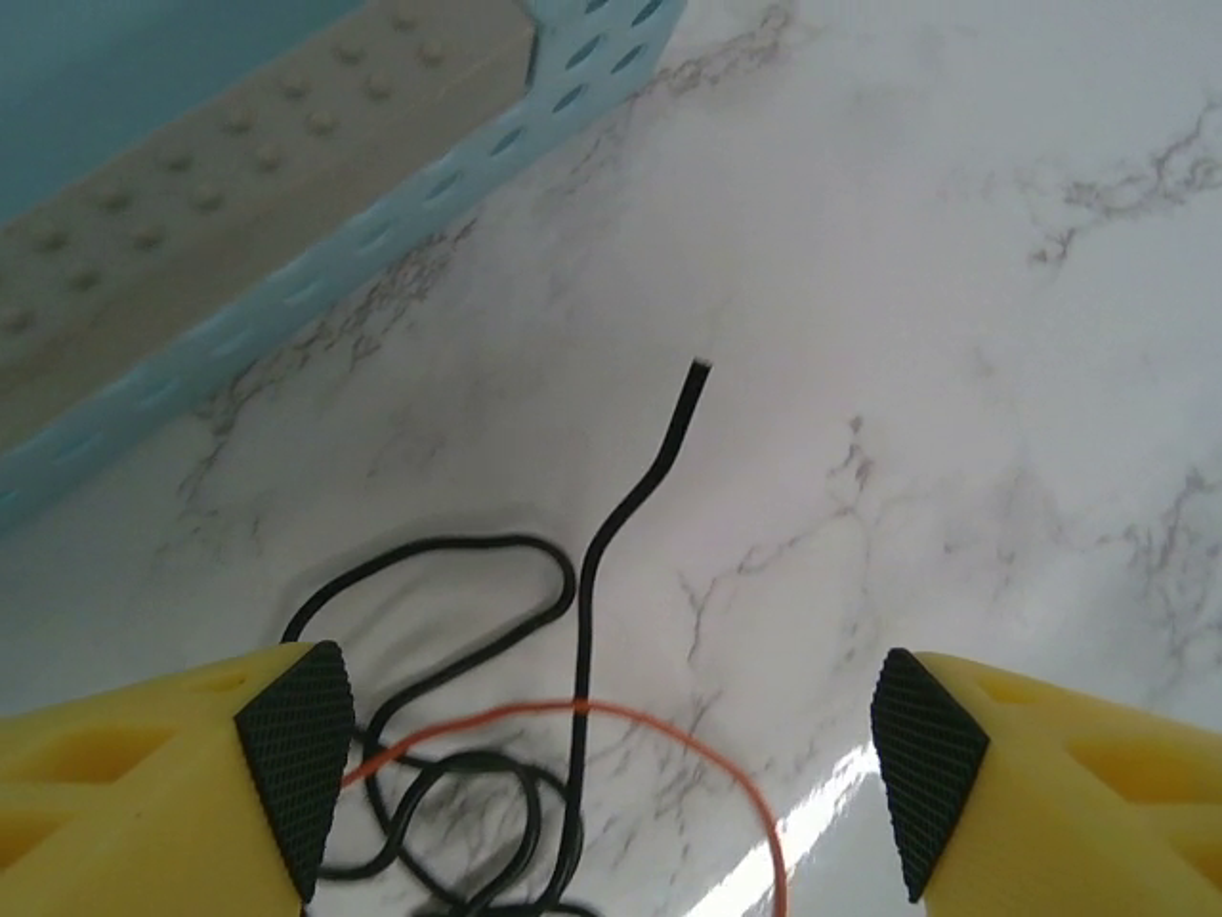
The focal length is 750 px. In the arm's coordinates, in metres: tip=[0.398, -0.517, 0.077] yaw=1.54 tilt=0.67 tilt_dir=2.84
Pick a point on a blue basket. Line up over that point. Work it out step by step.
Blue basket: at (596, 46)
Going straight down, the gripper lands at: (558, 640)
Offset right in the image ≈ -0.001 m
Offset up in the image ≈ 0.100 m
Image right, in the arm's axes = (cos(yaw), sin(yaw)) = (cos(1.54), sin(1.54)) = (0.031, 1.000)
Image up, in the arm's axes = (-sin(yaw), cos(yaw)) = (-1.000, 0.031)
Move = offset right * image right + offset up * image up = -0.001 * (0.031, 1.000) + 0.100 * (-1.000, 0.031) = (-0.100, 0.002) m
New position = tip + move = (0.398, -0.517) + (-0.100, 0.002) = (0.298, -0.515) m
Length of the move = sqrt((-0.100)^2 + 0.002^2) = 0.100 m
Lined up already (within 0.02 m)? 0.100 >= 0.02, so no
